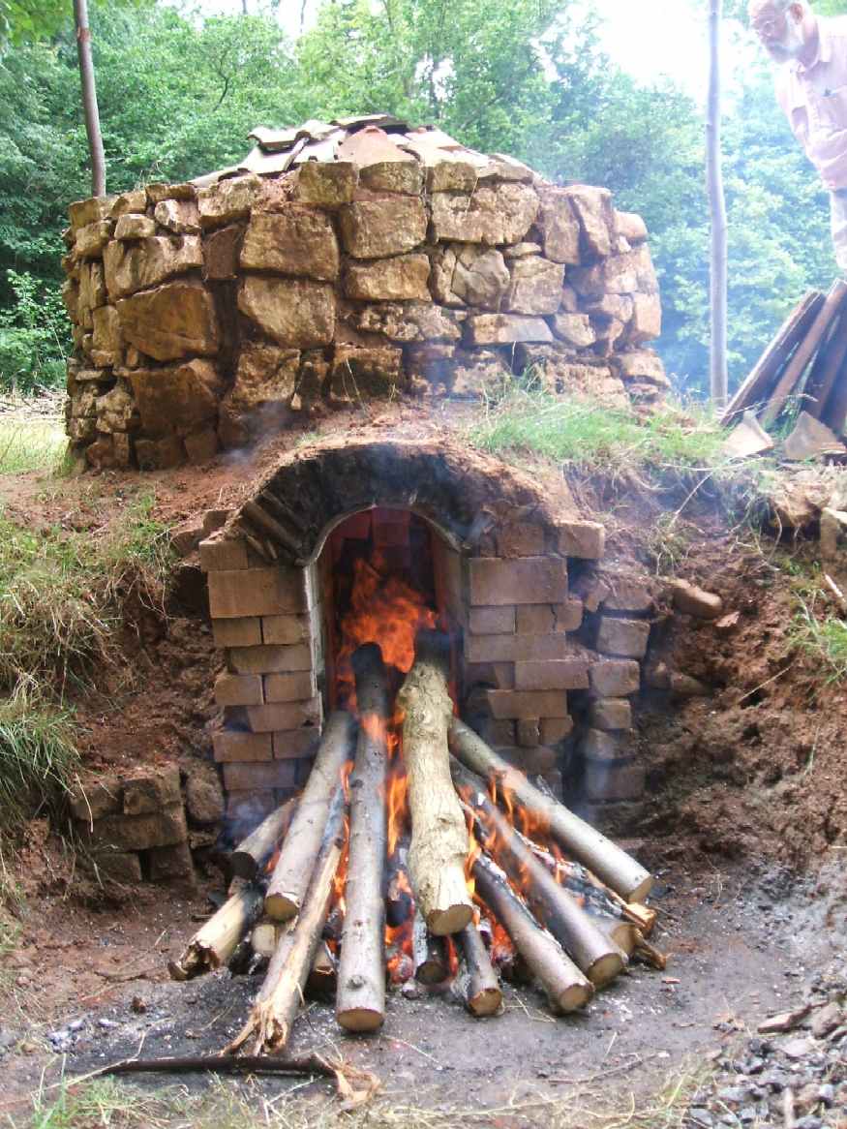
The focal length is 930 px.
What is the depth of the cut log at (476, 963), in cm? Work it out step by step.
Endpoints: (473, 922), (486, 1017)
Actual span: about 32.1 cm
Span in the image = sqrt((486 - 473)^2 + (1017 - 922)^2) = 96 px
Depth = focal length * actual span / span in the image = 930 * 32.1 / 96 = 311.0 cm
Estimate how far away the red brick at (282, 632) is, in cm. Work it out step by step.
Endpoints: (261, 631), (308, 628)
Actual span: about 21.1 cm
Span in the image = sqrt((308 - 261)^2 + (631 - 628)^2) = 47 px
Depth = focal length * actual span / span in the image = 930 * 21.1 / 47 = 417.5 cm
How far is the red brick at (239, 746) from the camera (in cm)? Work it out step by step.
Endpoints: (212, 746), (272, 746)
Actual span: about 27.6 cm
Span in the image = 272 - 212 = 60 px
Depth = focal length * actual span / span in the image = 930 * 27.6 / 60 = 427.8 cm
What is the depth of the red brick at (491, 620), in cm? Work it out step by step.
Endpoints: (468, 621), (515, 620)
Actual span: about 21.4 cm
Span in the image = sqrt((515 - 468)^2 + (621 - 620)^2) = 47 px
Depth = focal length * actual span / span in the image = 930 * 21.4 / 47 = 423.4 cm
